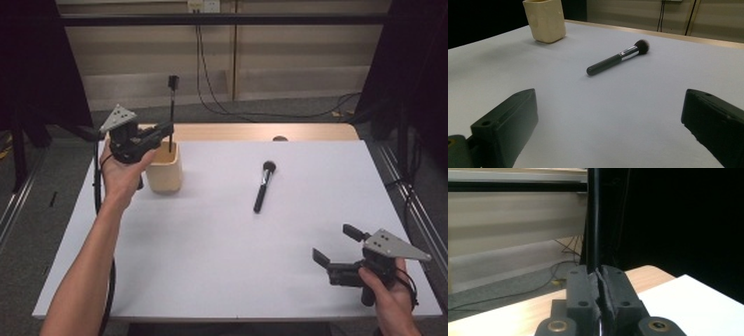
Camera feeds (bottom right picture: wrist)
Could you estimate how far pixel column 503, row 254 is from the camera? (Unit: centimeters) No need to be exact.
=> 170
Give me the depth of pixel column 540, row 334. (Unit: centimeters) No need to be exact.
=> 7
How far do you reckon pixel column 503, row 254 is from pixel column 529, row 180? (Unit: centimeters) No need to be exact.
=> 79
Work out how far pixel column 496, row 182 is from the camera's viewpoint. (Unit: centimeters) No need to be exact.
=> 93
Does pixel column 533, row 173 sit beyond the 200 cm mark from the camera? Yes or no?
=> No.
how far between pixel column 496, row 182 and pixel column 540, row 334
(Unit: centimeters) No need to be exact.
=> 98
